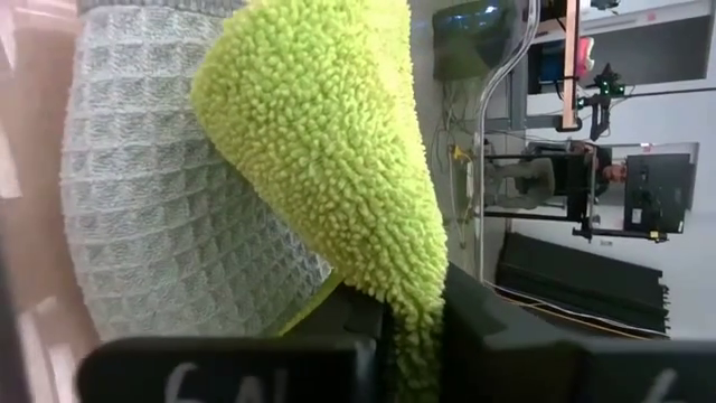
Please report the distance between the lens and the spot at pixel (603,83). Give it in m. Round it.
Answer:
2.6 meters
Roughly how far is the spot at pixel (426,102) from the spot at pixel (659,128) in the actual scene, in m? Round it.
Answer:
2.6 meters
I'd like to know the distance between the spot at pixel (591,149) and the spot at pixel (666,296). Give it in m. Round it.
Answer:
2.1 meters
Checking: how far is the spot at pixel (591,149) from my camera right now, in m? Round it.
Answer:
2.7 meters
